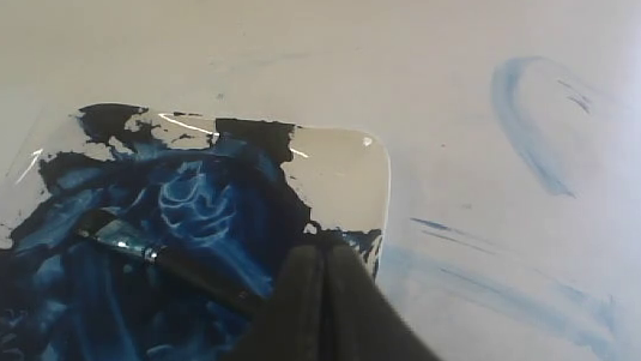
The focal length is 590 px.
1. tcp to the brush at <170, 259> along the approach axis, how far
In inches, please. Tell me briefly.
About 6.7 inches along the axis.
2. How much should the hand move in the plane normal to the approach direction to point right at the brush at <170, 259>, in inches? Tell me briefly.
You'd move 2.9 inches left and 3.8 inches down.
